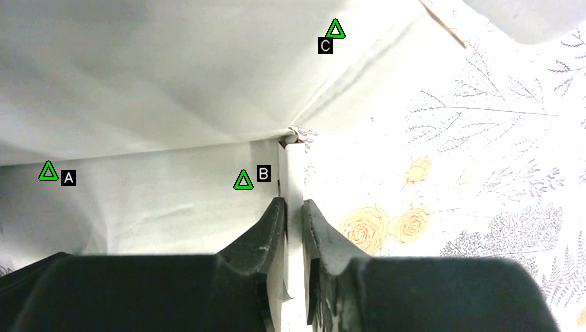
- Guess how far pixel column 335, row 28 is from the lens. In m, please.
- It's roughly 0.144m from the lens.
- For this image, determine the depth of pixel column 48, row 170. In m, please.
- Maybe 0.119m.
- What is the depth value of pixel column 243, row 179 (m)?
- Around 0.151m.
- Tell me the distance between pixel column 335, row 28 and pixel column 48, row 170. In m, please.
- roughly 0.140m
